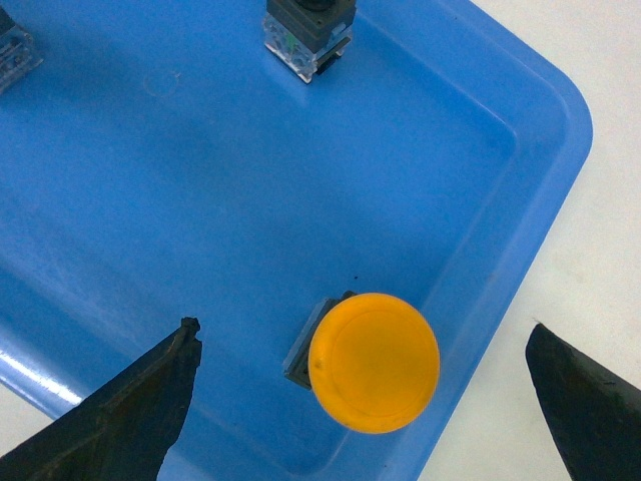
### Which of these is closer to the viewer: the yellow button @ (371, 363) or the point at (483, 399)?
the yellow button @ (371, 363)

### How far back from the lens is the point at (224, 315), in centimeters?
~17.4 centimeters

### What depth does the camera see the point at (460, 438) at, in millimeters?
~184 millimeters

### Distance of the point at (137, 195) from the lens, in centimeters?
~17.8 centimeters

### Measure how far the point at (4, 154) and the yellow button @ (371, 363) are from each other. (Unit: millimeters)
~179 millimeters

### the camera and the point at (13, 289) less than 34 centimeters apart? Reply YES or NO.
YES

